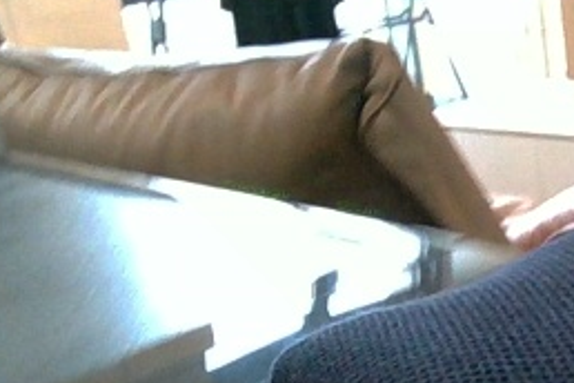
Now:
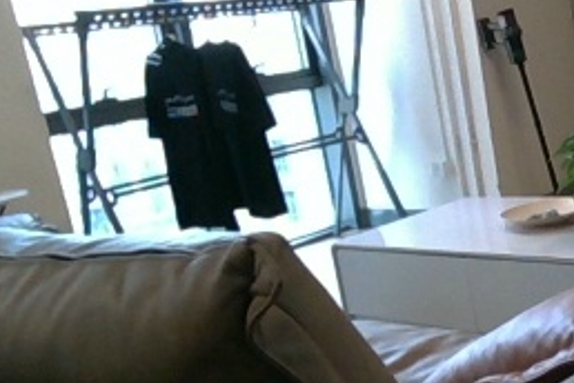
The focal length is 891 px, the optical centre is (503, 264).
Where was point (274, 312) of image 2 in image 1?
[388, 115]
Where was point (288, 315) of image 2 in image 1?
[400, 119]
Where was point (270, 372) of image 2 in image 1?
[383, 173]
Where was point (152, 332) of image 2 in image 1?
[267, 131]
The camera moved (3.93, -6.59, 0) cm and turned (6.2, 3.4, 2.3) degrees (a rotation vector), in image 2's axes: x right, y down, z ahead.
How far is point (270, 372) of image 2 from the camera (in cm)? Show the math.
In image 1: (383, 173)
Lens distortion: small
With the camera's turn undone = (383, 173) rotated by (-6.2, -3.4, -2.3) degrees = (328, 275)
Disparity in y = 275 - 372 = -97 px
Pixels from centre = 275 - 264 = 11 px
Depth = (focal length * move down - pixels from centre * move ahead) / disparity = (891 * (-6.59) - 11 * 0) / (-97) = (-5871.69 - 0) / (-97) = -5871.69 / (-97) = 60.5 cm
